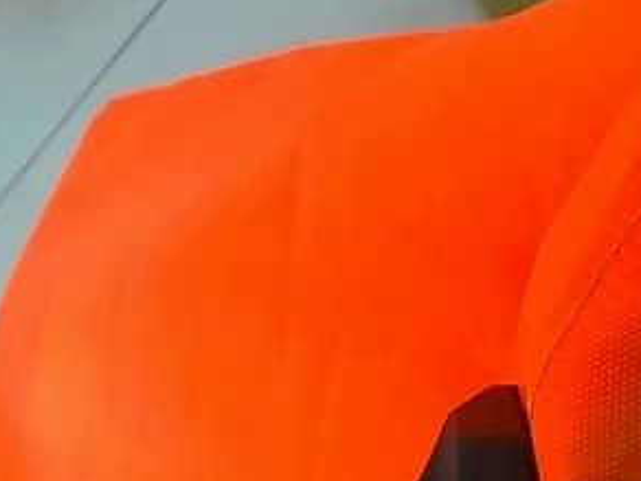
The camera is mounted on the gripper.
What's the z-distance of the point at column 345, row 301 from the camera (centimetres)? 13.0 centimetres
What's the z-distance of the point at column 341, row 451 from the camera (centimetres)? 12.2 centimetres
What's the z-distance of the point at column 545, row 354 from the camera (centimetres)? 7.1 centimetres
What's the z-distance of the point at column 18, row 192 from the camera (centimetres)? 28.1 centimetres
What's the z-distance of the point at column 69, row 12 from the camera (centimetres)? 32.2 centimetres
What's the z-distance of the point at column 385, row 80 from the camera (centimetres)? 15.3 centimetres
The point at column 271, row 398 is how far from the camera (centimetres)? 13.4 centimetres
